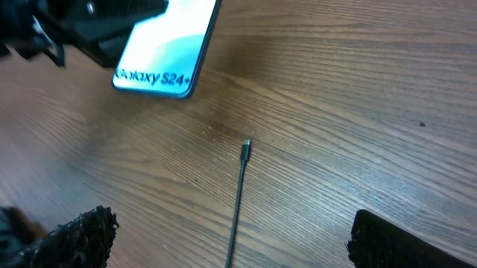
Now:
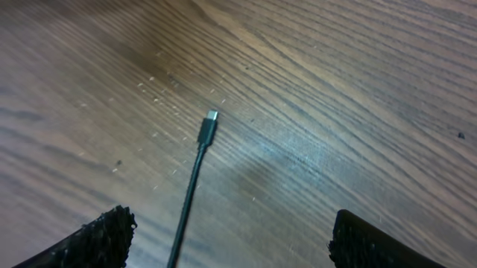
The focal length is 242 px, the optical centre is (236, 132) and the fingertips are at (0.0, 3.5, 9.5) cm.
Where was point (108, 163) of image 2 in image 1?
[190, 181]
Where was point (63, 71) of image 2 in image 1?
[161, 132]
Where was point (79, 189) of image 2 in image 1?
[176, 199]
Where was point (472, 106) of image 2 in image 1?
[428, 102]
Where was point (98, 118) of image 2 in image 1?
[182, 156]
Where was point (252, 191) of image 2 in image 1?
[278, 186]
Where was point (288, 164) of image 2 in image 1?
[299, 165]
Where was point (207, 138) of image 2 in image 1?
[245, 156]
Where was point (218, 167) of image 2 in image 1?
[254, 174]
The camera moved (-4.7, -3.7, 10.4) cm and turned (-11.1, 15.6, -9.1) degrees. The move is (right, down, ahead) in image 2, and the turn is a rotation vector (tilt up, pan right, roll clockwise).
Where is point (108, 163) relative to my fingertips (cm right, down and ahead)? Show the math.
Match in image 1: (190, 181)
Lens distortion: small
With the camera's turn undone = (190, 181) rotated by (11.1, -15.6, 9.1) degrees = (114, 122)
Parallax in y = 122 - 163 = -41 px
Pixels from centre = 122 - 132 = -10 px
Depth = (focal length · move down - pixels from centre · move ahead) / parallax = (242 · (-3.7) - (-10) · 10.4) / (-41) = (-895.4 - (-104)) / (-41) = -791.4 / (-41) = 19.3 cm
Right of the camera = (x - centre x) · depth / focal length = (108 - 236) · 19.3 / 242 = -10.2 cm
Down from the camera = (y - centre y) · depth / focal length = (163 - 132) · 19.3 / 242 = 2.5 cm
From the fingertips = (right, down, depth) - fingertips = (-10.2, 2.5, 19.3) - (0.0, 3.5, 9.5) = (-10.2, -1.0, 9.8) cm
Between the fingers? no
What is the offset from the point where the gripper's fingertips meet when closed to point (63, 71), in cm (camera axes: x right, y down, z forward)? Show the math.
Match in image 1: (161, 132)
Lens distortion: small, but the shift is too small to rely on once the turn is undone
Depth by eye ≈ 21.3 cm
Right of the camera ≈ -15.4 cm
Down from the camera ≈ -5.5 cm
From the fingertips = (right, down, depth) - fingertips = (-15.4, -5.5, 21.3) - (0.0, 3.5, 9.5) = (-15.4, -9.0, 11.8) cm
Between the fingers? no
